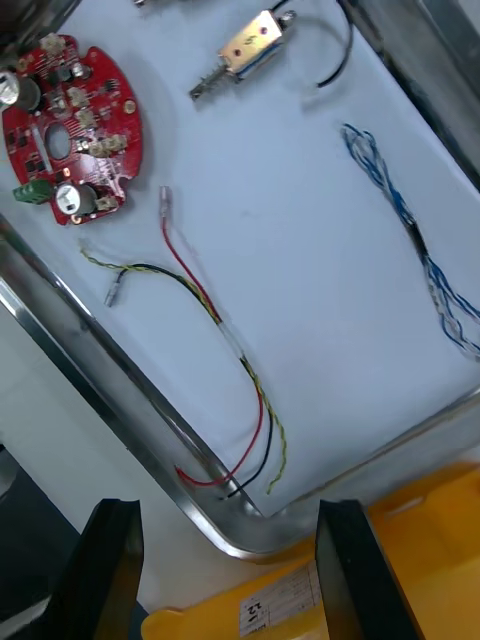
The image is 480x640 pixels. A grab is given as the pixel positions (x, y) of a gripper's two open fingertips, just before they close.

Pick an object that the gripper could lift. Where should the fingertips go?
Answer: [[214, 34], [255, 98]]

